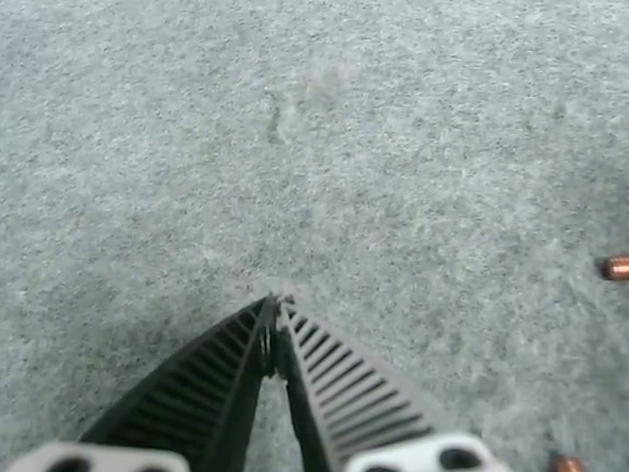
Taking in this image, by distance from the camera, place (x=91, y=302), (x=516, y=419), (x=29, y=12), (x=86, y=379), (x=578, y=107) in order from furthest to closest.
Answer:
(x=29, y=12) > (x=578, y=107) > (x=91, y=302) > (x=86, y=379) > (x=516, y=419)

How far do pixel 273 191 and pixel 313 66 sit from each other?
0.10 meters

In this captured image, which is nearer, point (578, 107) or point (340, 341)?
point (340, 341)

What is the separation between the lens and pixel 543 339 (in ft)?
0.61

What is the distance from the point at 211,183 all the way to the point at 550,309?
0.545 ft

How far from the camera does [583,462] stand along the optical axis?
0.532 feet

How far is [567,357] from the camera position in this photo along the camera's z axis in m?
0.18

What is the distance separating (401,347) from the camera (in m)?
0.19

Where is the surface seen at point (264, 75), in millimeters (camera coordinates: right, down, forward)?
(-31, -99, 306)

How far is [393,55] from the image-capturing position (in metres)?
0.30

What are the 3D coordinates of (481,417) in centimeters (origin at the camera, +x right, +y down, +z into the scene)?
(5.7, 6.2, 17.4)

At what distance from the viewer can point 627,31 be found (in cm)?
28.7

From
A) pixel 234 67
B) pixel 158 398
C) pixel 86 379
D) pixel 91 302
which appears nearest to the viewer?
pixel 158 398

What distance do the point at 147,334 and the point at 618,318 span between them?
0.18 metres

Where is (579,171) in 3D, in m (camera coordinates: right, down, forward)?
(0.121, -0.029, 0.231)

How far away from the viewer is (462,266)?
209 millimetres

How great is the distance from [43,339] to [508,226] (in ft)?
0.68

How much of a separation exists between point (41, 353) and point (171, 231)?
0.08m

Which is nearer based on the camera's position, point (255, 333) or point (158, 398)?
point (158, 398)

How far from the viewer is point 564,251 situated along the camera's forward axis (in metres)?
0.21

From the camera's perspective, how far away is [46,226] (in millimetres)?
255

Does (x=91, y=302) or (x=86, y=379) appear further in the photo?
(x=91, y=302)

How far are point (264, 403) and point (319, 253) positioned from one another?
69 millimetres
